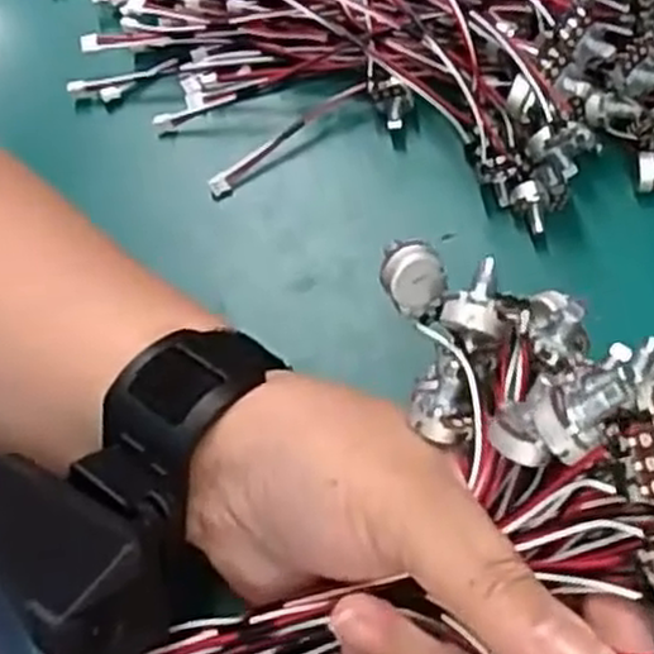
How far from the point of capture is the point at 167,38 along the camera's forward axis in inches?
15.64

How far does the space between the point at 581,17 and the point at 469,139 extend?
0.07 m

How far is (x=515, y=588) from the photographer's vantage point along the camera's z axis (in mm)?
215

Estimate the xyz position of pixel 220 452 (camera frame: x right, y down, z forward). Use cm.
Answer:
(-2.7, 3.2, 25.7)

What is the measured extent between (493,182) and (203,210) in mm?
119

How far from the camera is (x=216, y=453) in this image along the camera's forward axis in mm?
257

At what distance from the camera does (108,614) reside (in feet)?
0.78

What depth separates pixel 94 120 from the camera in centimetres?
40.7

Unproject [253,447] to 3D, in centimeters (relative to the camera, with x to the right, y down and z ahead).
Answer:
(-1.8, 3.0, 25.0)

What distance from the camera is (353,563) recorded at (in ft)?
0.76

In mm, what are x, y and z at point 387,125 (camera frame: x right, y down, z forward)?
(26, -85, 386)

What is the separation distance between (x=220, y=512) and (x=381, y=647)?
0.06 meters

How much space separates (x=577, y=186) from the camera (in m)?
0.38

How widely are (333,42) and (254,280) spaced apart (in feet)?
0.34

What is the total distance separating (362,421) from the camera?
24.6 cm

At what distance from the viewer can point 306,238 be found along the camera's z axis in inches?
14.62
